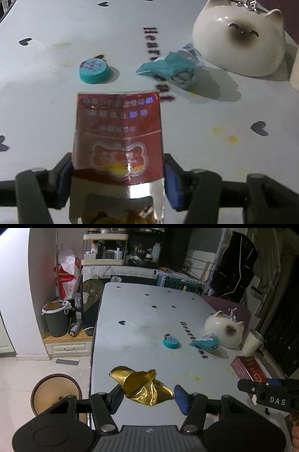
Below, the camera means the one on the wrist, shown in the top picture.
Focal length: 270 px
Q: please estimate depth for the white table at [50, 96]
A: 40.1cm.
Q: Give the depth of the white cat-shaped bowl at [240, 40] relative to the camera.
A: About 39.7cm from the camera.
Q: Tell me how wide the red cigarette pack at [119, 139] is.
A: The red cigarette pack at [119, 139]: about 4.6cm.
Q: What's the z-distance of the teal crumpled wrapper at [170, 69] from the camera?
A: It's 35.3cm away.
